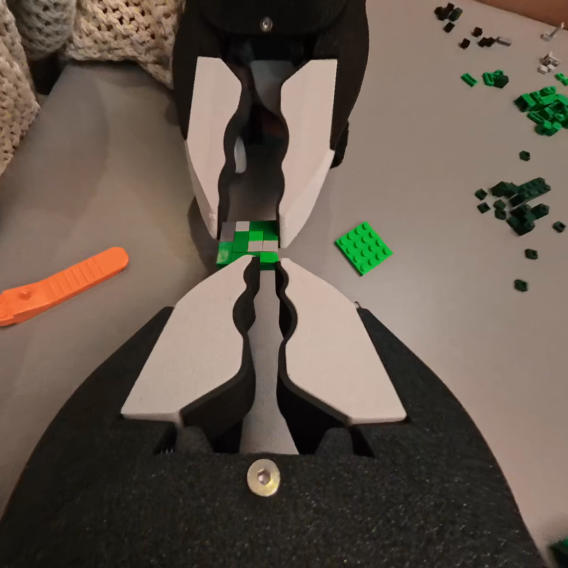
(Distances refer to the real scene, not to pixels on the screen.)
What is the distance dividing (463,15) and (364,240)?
35.0 centimetres

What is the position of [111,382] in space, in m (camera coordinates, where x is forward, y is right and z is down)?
(0.067, -0.043, 0.024)

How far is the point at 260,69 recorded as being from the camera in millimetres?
157

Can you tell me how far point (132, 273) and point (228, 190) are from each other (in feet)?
0.264

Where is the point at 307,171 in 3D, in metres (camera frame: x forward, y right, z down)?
(0.144, 0.011, -0.057)

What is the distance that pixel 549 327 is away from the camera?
0.760 ft

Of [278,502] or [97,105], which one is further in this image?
[97,105]

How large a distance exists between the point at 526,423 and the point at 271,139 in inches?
10.86

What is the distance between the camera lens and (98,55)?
0.215 meters

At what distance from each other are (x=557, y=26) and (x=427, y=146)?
0.282 meters

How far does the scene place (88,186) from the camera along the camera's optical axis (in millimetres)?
185

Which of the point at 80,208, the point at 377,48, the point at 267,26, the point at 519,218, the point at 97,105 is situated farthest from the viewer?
the point at 377,48

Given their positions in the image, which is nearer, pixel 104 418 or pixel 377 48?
pixel 104 418

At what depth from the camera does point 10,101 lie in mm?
162

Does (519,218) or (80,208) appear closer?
(80,208)

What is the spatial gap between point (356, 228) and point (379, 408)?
6.70 inches

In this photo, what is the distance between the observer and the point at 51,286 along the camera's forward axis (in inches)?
6.13

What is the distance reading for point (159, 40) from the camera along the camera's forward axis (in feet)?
0.670

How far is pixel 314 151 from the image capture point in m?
0.142

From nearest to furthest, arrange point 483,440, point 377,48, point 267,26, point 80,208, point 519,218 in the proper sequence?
point 483,440 → point 267,26 → point 80,208 → point 519,218 → point 377,48

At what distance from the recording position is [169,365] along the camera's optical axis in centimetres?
7.3

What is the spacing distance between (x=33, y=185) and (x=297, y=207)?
0.584 feet

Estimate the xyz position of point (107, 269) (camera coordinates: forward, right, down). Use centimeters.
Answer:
(16.6, -10.8, -0.9)
